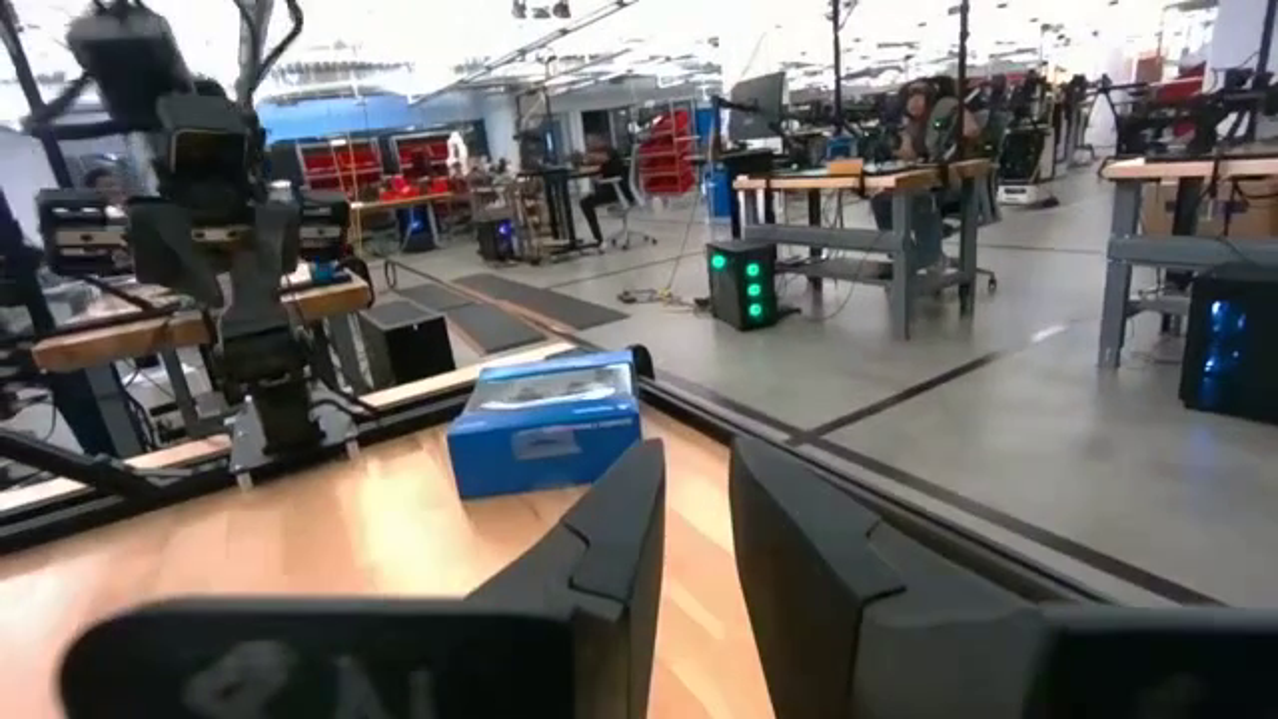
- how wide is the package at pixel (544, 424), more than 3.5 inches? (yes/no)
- Yes
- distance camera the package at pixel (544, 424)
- 0.572 meters
